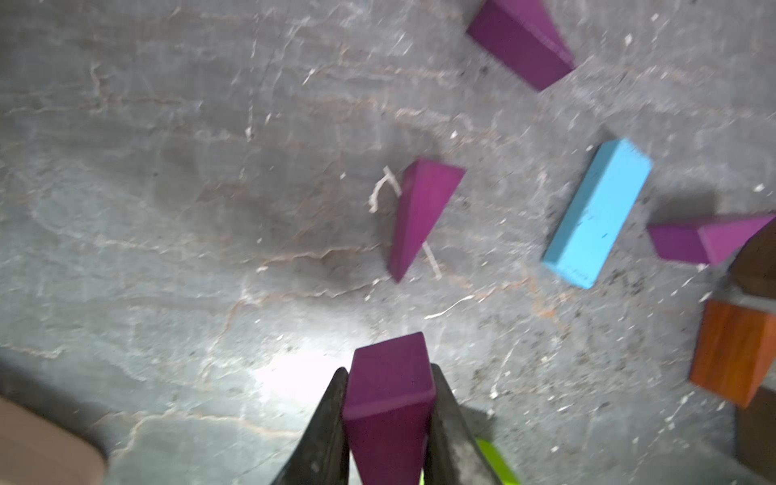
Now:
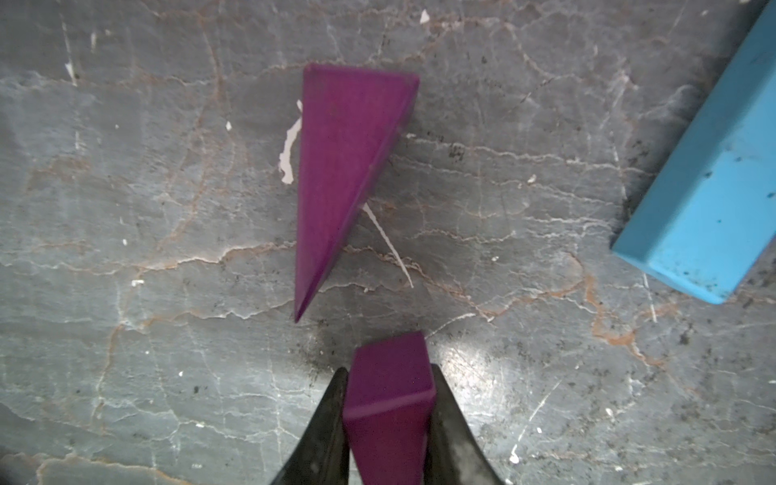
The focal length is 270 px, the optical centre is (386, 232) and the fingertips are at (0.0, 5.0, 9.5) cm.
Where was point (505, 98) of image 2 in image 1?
[490, 178]
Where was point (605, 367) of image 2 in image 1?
[541, 331]
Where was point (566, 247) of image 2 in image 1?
[519, 259]
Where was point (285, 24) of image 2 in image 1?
[383, 127]
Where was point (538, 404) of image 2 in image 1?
[507, 355]
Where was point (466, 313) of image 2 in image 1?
[468, 296]
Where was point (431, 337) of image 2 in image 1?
[448, 311]
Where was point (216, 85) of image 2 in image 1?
[338, 153]
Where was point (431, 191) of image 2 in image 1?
[452, 223]
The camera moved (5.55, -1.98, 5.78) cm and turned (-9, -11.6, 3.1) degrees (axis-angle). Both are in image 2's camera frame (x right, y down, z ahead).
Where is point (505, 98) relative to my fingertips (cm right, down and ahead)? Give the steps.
In image 1: (490, 178)
Lens distortion: small
With the camera's turn undone = (490, 178) rotated by (9, 11.6, -3.1) degrees = (562, 115)
Parallax in x = 562 - 505 = 57 px
Pixels from centre = 562 - 386 = 176 px
Depth = (focal length * move right - pixels from centre * move ahead) / parallax = (270 * 5.55 - 176 * 5.78) / 57 = (1498.5 - 1017.28) / 57 = 481.22 / 57 = 8.4 cm
Right of the camera ~ 3.7 cm
Down from the camera ~ -3.9 cm
Offset = (right, down, depth) - fingertips = (3.7, -3.9, 8.4) - (0.0, 5.0, 9.5) = (3.7, -8.9, -1.1) cm
Is that point where the fingertips would close? no
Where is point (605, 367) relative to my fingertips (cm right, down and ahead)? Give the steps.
In image 1: (541, 331)
Lens distortion: small
With the camera's turn undone = (541, 331) rotated by (9, 11.6, -3.1) degrees = (620, 285)
Parallax in y = 285 - 367 = -82 px
Pixels from centre = 285 - 232 = 53 px
Depth = (focal length * move down - pixels from centre * move ahead) / parallax = (270 * (-1.98) - 53 * 5.78) / (-82) = (-534.6 - 306.34) / (-82) = -840.94 / (-82) = 10.3 cm
Right of the camera ~ 8.4 cm
Down from the camera ~ 4.8 cm
Offset = (right, down, depth) - fingertips = (8.4, 4.8, 10.3) - (0.0, 5.0, 9.5) = (8.4, -0.2, 0.8) cm
Is that point where the fingertips would close? no
